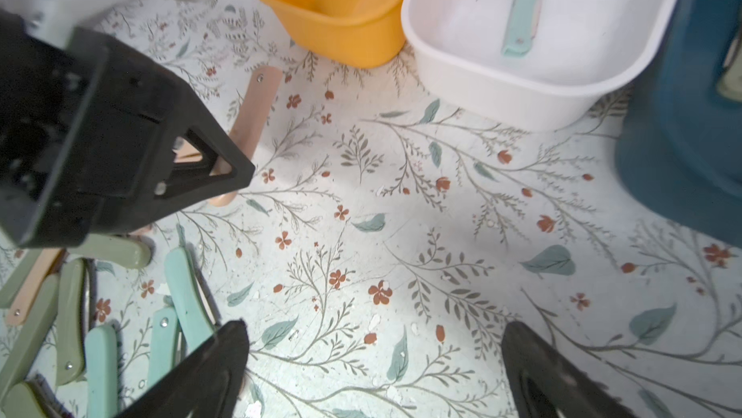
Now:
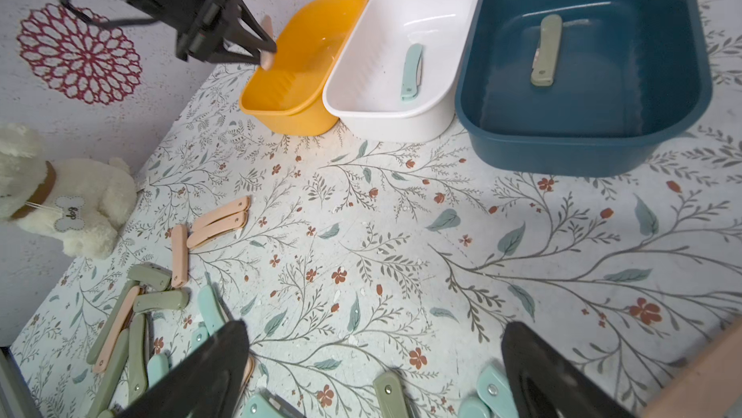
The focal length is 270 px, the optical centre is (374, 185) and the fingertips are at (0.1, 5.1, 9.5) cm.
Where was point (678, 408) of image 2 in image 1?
out of view
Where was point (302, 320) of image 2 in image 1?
[320, 342]
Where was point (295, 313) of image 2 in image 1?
[309, 327]
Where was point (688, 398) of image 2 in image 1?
out of view
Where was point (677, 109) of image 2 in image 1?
out of view
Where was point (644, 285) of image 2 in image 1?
out of view
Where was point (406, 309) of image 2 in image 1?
[479, 376]
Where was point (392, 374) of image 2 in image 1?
out of view
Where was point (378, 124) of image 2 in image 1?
[471, 82]
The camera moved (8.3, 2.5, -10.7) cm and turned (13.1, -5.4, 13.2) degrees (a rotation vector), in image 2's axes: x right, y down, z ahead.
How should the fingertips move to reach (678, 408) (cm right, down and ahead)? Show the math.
Match in image 1: out of view, so can't triangulate
Depth ≈ 15.4 cm
Right of the camera ≈ 17.4 cm
Down from the camera ≈ 11.9 cm
Offset = (right, down, depth) - fingertips = (17.4, 11.9, 15.4) - (0.1, 5.1, 9.5) = (17.3, 6.8, 5.9) cm
Is that point where the fingertips would close? no
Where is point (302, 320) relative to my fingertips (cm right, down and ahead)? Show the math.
Match in image 1: (320, 342)
Lens distortion: small
Without the rotation = (320, 342) rotated by (-13.1, 5.4, -13.2) degrees = (390, 444)
Disparity in y = 444 - 320 = 124 px
Pixels from centre = 444 - 185 = 259 px
Depth = (focal length · move down - pixels from centre · move ahead) / disparity = (270 · 2.5 - 259 · (-10.7)) / 124 = (675 - (-2771.3)) / 124 = 3446.3 / 124 = 27.8 cm
Right of the camera ≈ -7.4 cm
Down from the camera ≈ 13.0 cm
Offset = (right, down, depth) - fingertips = (-7.4, 13.0, 27.8) - (0.1, 5.1, 9.5) = (-7.5, 7.9, 18.3) cm
Is that point where the fingertips would close? no
